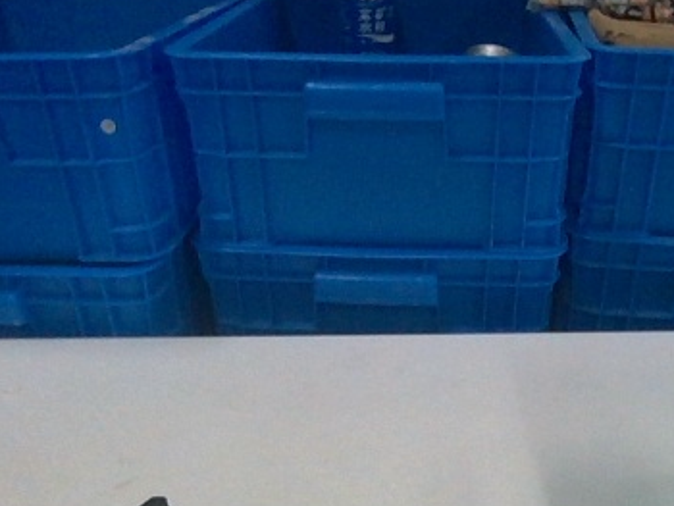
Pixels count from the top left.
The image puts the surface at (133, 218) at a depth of 62.3 centimetres.
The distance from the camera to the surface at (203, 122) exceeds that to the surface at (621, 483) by 18.0 centimetres.
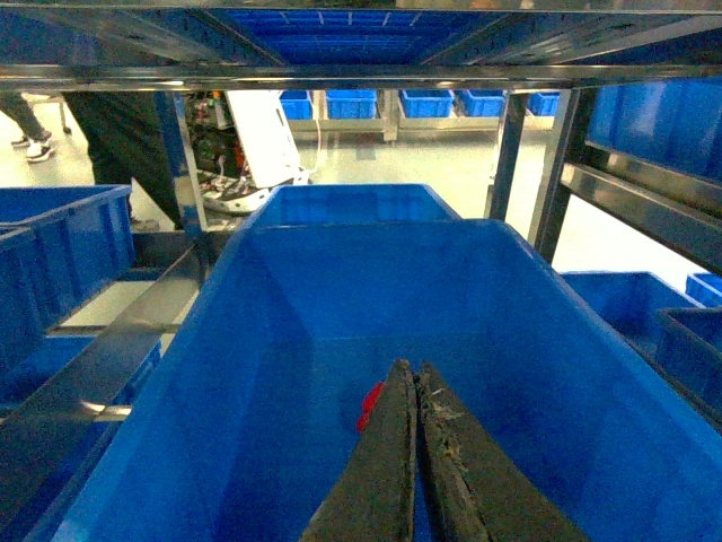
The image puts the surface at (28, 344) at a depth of 62.2 centimetres.
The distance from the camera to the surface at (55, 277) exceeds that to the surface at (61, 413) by 19.8 centimetres.
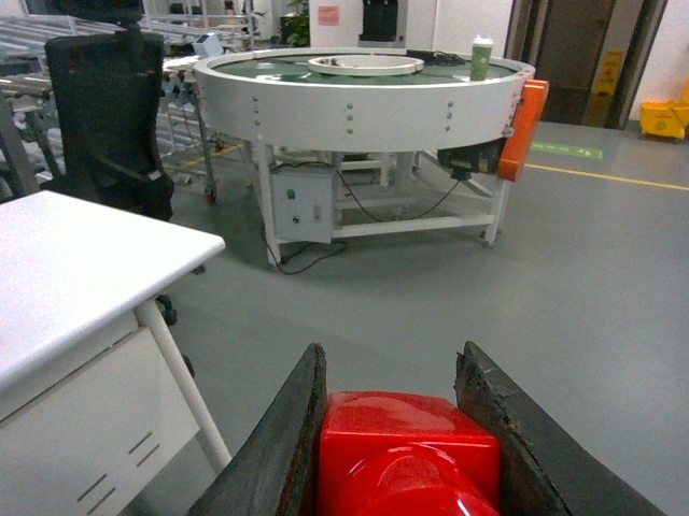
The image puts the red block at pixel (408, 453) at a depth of 7.2 centimetres.
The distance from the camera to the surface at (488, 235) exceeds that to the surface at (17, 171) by 114.1 centimetres.
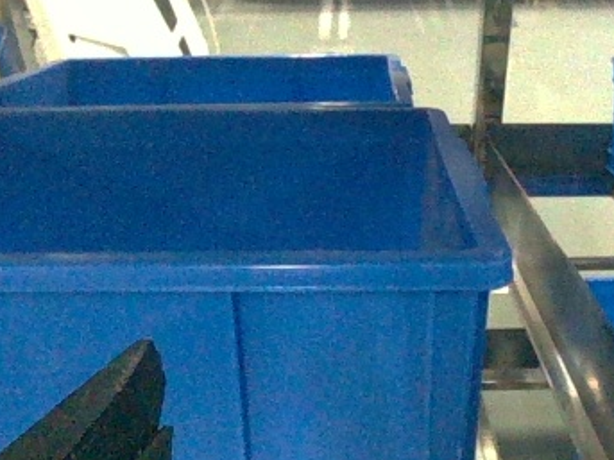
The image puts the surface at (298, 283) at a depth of 34.7 centimetres.
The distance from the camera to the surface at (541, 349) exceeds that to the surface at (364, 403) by 25.8 centimetres.
